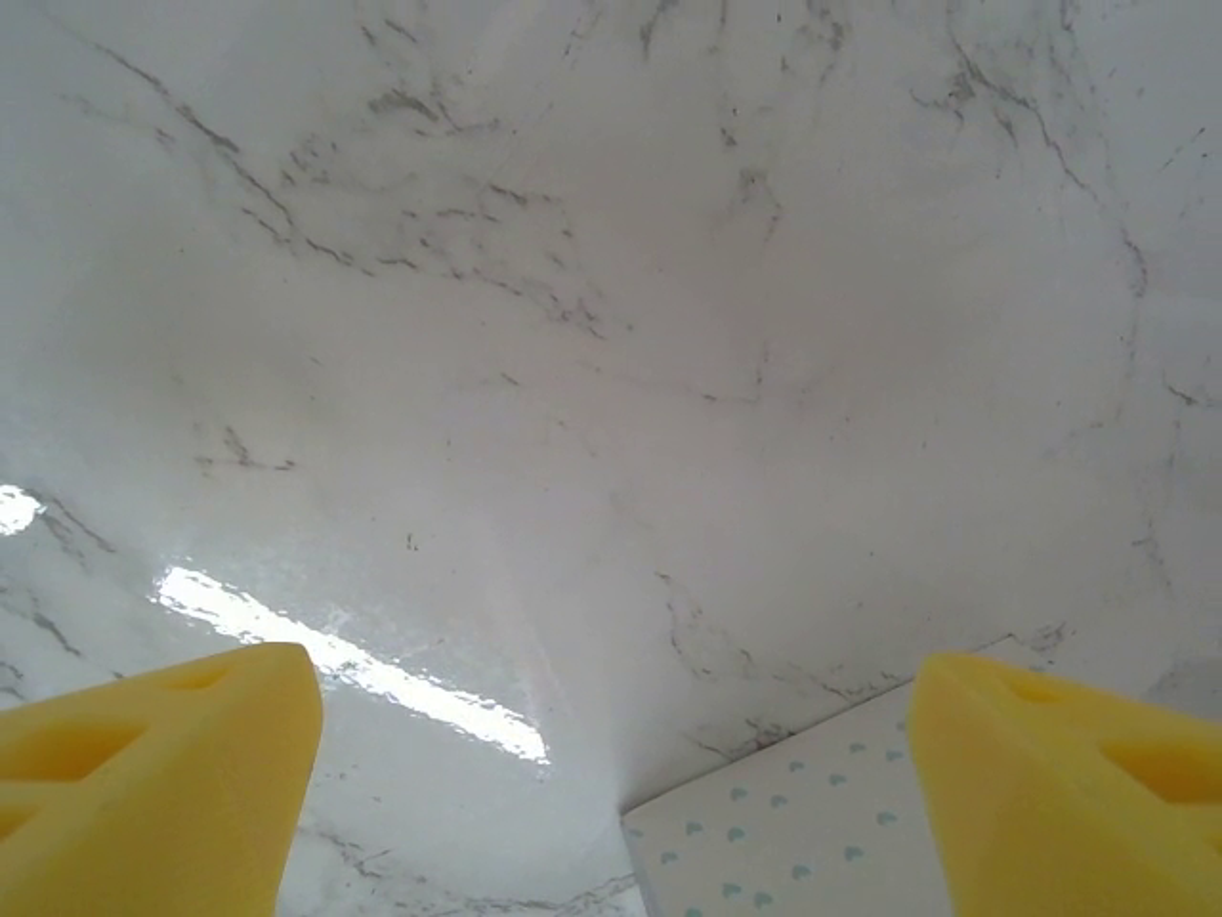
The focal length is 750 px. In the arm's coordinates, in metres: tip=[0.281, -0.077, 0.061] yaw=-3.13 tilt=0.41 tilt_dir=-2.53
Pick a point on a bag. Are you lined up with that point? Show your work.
Bag: pixel (802, 820)
Where the gripper would land: (526, 540)
Error right in the image ≈ 0.055 m
Error up in the image ≈ -0.064 m
Image right, in the arm's axes = (cos(yaw), sin(yaw)) = (cos(-3.13), sin(-3.13)) = (-1.000, -0.012)
Image up, in the arm's axes = (-sin(yaw), cos(yaw)) = (0.012, -1.000)
Move = error right × image right + error up × image up = 0.055 × (-1.000, -0.012) + (-0.064) × (0.012, -1.000) = (-0.056, 0.063) m
Goal = tip + move = (0.281, -0.077) + (-0.056, 0.063) = (0.225, -0.014) m
Distance to move = √((-0.056)² + 0.063²) = 0.084 m
Lined up (within 0.02 m)? 0.084 ≥ 0.02, so no
